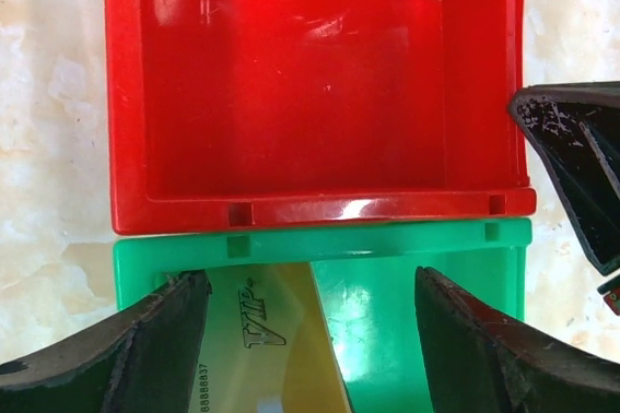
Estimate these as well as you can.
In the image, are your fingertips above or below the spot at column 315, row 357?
In the image, the fingertips are above the spot at column 315, row 357.
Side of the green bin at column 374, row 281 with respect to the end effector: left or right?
Right, no doubt.
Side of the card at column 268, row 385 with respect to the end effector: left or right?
Left, no doubt.
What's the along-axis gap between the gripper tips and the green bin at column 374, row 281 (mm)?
Roughly 46 millimetres.
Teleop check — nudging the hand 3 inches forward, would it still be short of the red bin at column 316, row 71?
Yes
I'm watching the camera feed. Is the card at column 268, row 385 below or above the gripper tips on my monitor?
The card at column 268, row 385 appears below the gripper tips in the image.
